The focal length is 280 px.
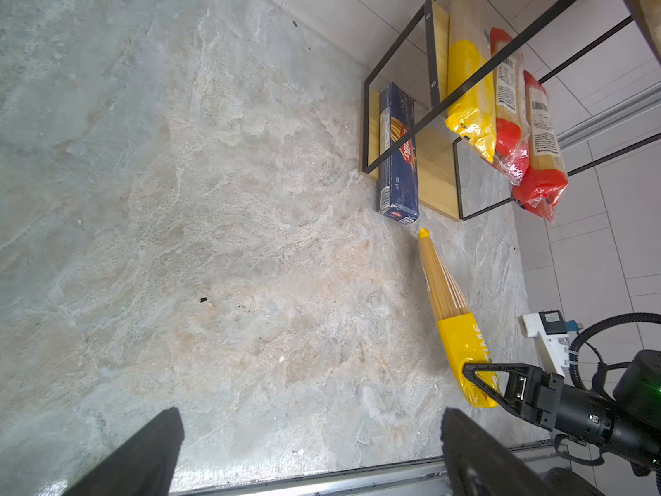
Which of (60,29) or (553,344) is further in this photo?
(553,344)

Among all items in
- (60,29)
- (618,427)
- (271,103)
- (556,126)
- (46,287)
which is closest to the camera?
(46,287)

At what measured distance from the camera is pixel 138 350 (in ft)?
0.90

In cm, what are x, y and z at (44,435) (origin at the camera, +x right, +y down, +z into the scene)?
(-25.4, 15.5, 22.3)

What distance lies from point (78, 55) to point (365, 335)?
50.8 cm

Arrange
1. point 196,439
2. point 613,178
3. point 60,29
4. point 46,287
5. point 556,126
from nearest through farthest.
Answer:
1. point 46,287
2. point 196,439
3. point 60,29
4. point 613,178
5. point 556,126

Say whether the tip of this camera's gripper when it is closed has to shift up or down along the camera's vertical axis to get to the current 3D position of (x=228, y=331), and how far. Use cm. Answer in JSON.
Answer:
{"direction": "down", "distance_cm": 4.2}

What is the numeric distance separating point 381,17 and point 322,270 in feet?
1.67

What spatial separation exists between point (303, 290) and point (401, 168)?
299 mm

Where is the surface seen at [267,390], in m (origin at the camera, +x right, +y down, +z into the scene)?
(-0.080, 0.168, 0.337)

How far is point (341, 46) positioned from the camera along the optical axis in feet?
1.99

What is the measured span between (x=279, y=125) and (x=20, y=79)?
0.30 m

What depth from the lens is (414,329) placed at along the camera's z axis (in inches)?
20.03

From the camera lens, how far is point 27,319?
0.776ft

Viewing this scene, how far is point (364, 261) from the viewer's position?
48.5cm

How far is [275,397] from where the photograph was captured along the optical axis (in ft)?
1.12

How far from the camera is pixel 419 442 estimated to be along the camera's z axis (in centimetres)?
45.0

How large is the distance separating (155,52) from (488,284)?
769mm

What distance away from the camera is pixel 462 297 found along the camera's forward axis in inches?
18.79

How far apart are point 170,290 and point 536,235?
1.00 meters

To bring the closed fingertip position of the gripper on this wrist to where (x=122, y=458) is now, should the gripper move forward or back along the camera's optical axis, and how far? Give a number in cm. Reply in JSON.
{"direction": "back", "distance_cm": 3.1}

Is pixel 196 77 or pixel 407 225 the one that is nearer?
pixel 196 77

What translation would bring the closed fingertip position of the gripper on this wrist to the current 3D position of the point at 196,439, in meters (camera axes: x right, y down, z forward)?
(-0.140, 0.140, 0.191)

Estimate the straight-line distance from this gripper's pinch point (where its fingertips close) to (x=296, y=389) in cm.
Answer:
29.5

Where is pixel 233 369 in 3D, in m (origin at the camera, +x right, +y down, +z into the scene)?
(-0.117, 0.137, 0.321)

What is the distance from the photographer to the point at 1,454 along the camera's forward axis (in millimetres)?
207

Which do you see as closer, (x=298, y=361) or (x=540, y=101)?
(x=298, y=361)
